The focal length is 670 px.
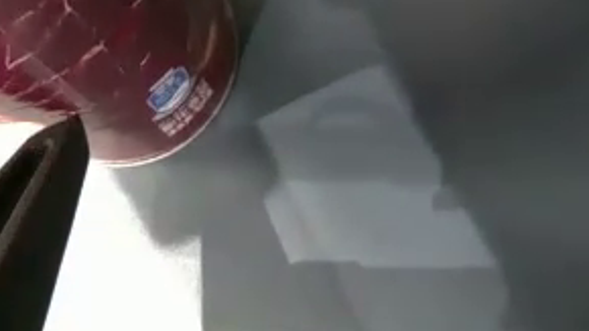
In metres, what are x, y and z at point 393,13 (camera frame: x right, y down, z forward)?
(0.030, -0.047, 0.206)

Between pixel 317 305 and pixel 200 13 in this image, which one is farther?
pixel 317 305

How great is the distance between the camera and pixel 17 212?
0.309 feet

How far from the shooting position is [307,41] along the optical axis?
20.5cm

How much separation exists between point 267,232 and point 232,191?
0.016 meters

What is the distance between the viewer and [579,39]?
205 millimetres

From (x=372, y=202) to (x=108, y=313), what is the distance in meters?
0.084

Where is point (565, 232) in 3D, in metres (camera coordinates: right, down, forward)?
(0.081, 0.020, 0.197)

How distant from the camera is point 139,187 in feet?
0.652

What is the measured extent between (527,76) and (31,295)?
0.160 metres

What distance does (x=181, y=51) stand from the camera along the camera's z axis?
0.476ft

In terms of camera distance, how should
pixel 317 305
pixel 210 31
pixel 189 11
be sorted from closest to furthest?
pixel 189 11 < pixel 210 31 < pixel 317 305

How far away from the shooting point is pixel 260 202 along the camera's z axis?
19.8cm

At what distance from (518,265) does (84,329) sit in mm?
129

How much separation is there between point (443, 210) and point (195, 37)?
9.2 centimetres

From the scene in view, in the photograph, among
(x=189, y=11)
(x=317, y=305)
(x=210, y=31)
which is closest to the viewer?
(x=189, y=11)

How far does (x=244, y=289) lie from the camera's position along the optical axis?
195 millimetres

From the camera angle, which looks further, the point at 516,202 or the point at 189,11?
the point at 516,202

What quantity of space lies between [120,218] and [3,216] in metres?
0.102

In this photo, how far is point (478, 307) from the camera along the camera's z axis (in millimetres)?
194

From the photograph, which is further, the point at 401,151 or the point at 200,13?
the point at 401,151

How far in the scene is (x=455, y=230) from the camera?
19.7 cm

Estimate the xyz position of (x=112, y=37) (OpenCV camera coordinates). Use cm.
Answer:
(-3.1, -2.2, 11.5)
